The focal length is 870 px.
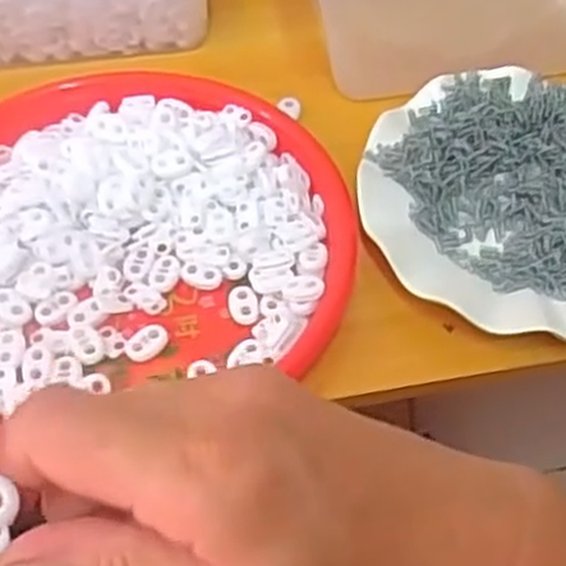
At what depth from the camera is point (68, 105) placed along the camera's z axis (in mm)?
535

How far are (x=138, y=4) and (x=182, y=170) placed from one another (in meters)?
0.118

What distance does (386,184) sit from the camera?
480 millimetres

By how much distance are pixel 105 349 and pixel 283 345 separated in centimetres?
8.8

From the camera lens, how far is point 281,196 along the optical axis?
1.583 ft

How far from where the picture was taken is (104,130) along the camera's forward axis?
0.503m

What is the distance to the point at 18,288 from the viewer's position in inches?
18.43

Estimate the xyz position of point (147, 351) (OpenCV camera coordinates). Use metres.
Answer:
(-0.066, 0.036, 0.450)

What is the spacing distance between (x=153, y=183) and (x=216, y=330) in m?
0.090

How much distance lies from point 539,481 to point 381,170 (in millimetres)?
275

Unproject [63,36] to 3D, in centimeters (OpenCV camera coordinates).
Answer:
(-12.8, -14.6, 55.8)

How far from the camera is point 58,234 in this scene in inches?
18.89

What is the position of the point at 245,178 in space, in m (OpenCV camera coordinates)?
(-0.018, -0.056, 0.487)

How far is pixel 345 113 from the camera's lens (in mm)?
541

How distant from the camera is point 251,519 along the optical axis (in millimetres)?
194

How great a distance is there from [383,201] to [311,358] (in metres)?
0.100

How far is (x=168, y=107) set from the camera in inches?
20.36

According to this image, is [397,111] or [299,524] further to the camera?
[397,111]

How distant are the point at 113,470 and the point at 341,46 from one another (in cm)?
38.5
